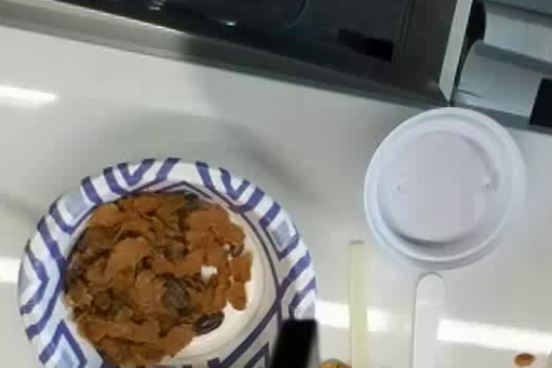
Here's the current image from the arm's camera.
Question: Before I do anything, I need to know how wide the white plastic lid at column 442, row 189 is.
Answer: 8.7 cm

